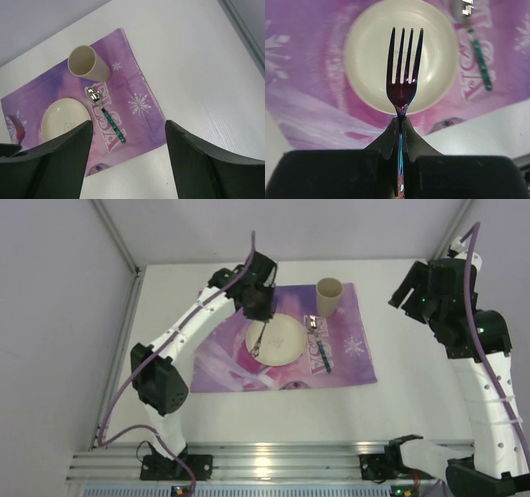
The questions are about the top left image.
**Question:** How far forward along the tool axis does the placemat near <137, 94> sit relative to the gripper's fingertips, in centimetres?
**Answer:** Something like 25.5 cm.

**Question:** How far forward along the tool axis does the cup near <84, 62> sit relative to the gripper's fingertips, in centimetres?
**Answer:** Something like 32.1 cm.

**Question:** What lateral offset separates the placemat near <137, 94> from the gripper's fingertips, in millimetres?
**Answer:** About 19 mm to the right, I think.

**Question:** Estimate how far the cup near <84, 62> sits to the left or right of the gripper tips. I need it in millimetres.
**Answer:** Roughly 137 mm to the left.

